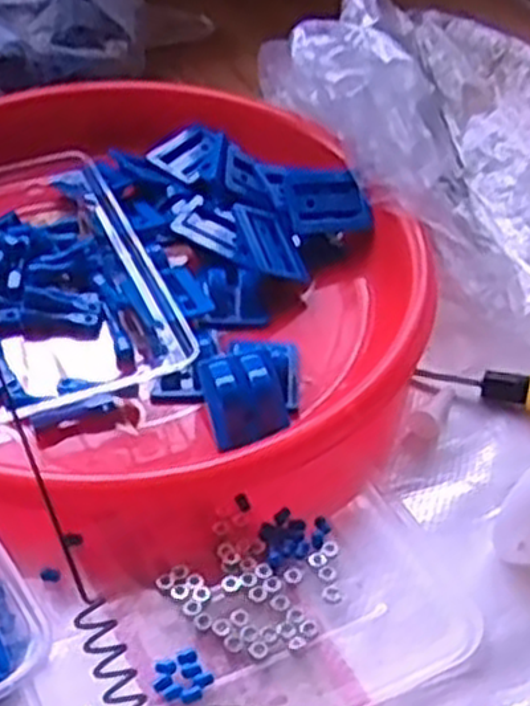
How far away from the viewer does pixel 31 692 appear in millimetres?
340

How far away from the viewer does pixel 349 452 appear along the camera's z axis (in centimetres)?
42.3

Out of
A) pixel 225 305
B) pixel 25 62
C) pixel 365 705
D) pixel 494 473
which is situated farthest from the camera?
pixel 25 62

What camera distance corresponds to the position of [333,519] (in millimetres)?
399

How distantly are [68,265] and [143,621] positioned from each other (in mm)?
203

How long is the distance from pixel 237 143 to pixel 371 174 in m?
0.101

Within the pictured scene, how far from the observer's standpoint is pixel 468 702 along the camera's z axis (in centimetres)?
34.8

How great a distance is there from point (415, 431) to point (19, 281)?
0.679ft

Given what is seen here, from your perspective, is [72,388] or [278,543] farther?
[72,388]

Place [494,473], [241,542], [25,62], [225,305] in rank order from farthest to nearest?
[25,62] > [225,305] > [494,473] > [241,542]

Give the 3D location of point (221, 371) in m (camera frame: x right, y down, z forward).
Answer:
(-0.019, 0.009, 0.438)

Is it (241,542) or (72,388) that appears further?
(72,388)

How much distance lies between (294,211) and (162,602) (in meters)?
0.233

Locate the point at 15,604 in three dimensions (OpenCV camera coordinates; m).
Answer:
(-0.094, 0.095, 0.358)

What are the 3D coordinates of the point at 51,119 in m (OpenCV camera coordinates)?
(-0.120, -0.130, 0.561)

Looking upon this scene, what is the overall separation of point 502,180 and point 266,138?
134mm

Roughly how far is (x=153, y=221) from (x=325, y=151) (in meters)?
0.104

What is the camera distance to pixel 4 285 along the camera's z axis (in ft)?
1.580

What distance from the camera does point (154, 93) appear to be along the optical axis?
0.572m

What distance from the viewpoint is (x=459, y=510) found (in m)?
0.415

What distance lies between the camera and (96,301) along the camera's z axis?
0.483m

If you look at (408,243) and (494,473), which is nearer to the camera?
(494,473)

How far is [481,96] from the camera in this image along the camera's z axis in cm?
57.9
